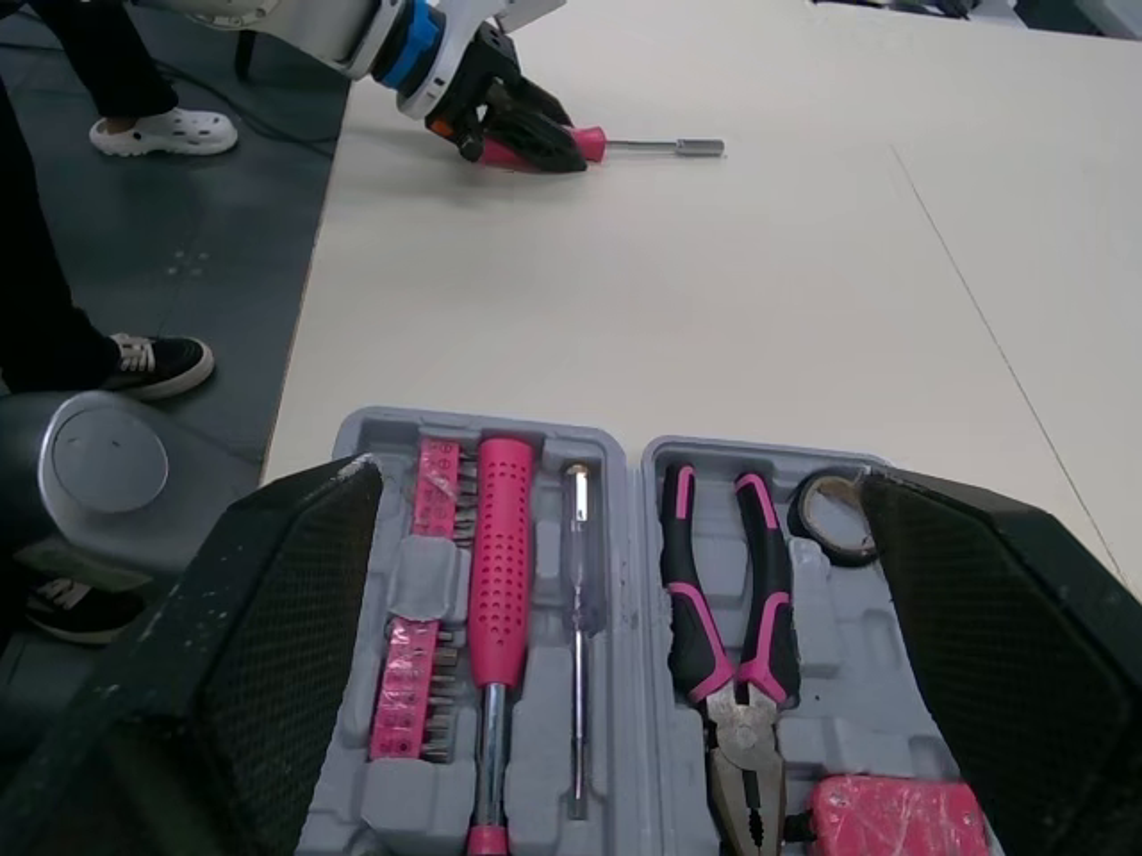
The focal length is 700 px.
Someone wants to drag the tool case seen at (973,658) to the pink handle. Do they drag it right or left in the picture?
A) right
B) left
B

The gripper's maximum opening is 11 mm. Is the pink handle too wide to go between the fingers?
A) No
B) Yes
B

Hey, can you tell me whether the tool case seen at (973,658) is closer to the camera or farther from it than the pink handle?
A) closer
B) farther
A

